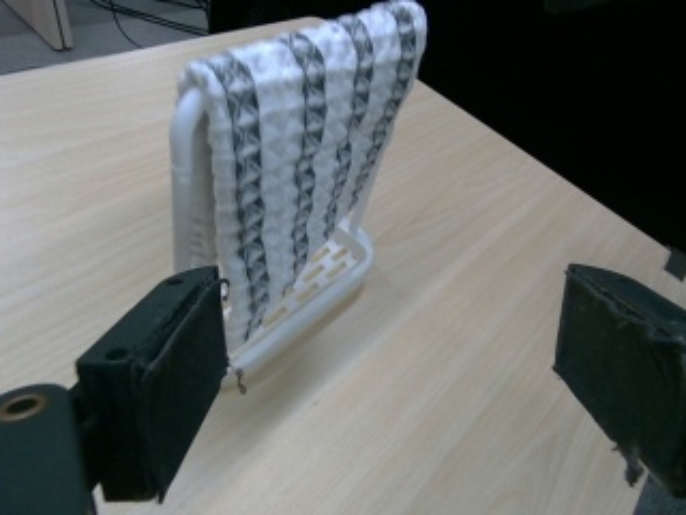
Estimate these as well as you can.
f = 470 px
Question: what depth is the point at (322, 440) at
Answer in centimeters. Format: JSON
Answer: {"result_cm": 27.7}

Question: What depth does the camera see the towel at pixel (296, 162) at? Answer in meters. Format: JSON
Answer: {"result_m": 0.190}

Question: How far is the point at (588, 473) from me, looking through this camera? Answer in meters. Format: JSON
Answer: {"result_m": 0.303}

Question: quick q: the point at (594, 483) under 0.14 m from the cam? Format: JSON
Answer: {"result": false}

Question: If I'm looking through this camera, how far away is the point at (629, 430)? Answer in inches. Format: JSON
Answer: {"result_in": 2.9}

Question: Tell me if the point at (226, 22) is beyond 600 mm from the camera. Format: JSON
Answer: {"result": true}

